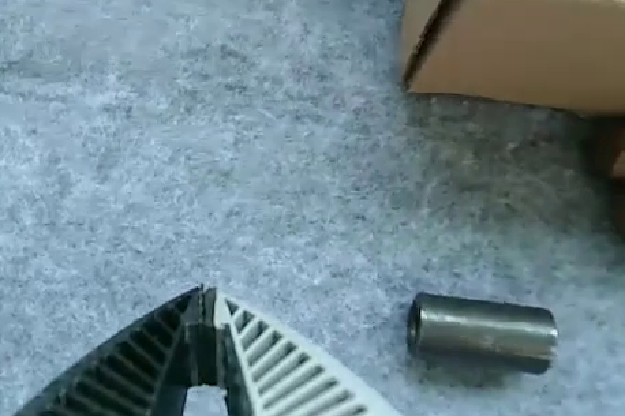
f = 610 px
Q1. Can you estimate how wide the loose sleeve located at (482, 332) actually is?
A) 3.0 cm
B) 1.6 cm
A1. B

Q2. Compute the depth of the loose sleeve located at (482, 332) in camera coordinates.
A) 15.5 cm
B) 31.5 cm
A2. A

